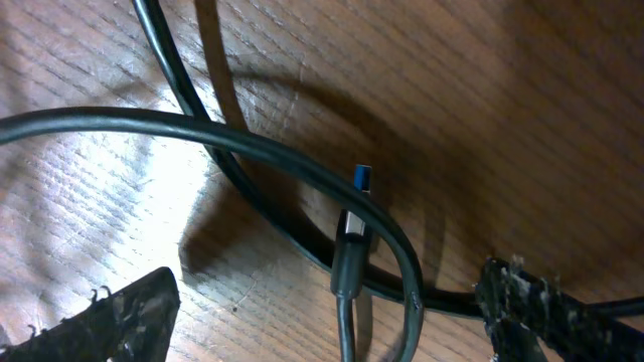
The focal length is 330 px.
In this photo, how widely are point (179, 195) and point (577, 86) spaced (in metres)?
0.10

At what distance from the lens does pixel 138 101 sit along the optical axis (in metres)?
0.08

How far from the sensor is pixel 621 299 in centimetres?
9.7

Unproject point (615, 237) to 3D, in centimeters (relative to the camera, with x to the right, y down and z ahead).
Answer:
(8.2, 1.6, 8.9)

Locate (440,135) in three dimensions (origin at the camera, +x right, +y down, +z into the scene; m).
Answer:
(0.030, -0.011, 0.081)

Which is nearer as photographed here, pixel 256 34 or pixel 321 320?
pixel 256 34

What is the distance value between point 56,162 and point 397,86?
0.09 metres

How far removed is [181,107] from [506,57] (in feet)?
0.25

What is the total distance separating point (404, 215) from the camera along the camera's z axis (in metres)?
0.09

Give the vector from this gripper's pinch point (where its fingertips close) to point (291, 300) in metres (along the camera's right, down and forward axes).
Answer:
(-0.009, 0.004, 0.009)

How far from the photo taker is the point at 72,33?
0.250 feet

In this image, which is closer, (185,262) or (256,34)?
(256,34)

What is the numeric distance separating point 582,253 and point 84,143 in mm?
141

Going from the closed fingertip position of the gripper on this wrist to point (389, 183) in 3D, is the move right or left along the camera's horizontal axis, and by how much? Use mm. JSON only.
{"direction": "right", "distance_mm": 19}

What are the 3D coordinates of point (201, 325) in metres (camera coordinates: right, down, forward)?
(-0.040, 0.049, 0.110)

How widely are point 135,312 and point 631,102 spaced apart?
12.7 centimetres

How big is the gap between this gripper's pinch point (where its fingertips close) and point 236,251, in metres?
0.03

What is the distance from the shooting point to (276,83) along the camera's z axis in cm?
7.8

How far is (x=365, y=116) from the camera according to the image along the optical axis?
3.14 inches

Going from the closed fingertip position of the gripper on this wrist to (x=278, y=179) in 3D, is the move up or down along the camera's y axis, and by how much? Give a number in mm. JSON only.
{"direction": "up", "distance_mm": 35}

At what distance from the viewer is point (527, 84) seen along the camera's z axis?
0.246 feet

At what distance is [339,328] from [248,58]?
8.1 cm

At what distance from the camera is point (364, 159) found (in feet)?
0.28

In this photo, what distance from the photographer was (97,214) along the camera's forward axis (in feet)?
0.31

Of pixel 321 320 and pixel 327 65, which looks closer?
pixel 327 65
